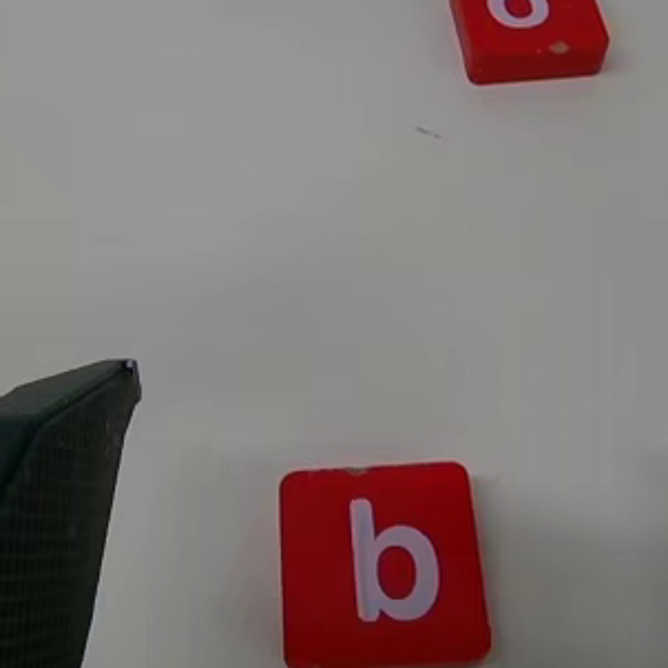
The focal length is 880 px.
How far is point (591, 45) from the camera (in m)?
0.186
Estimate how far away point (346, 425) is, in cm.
15.2
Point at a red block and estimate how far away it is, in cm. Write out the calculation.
Pixel: (527, 18)
Opposite edges: (455, 25), (601, 13)
Size in pixels = √((601 - 455)² + (25 - 13)²) = 146 px
Real size ≈ 3.2 cm
Distance = focal length × real size / size in pixels = 880 × 3.2 / 146 = 19.3 cm
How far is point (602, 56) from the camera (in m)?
0.189
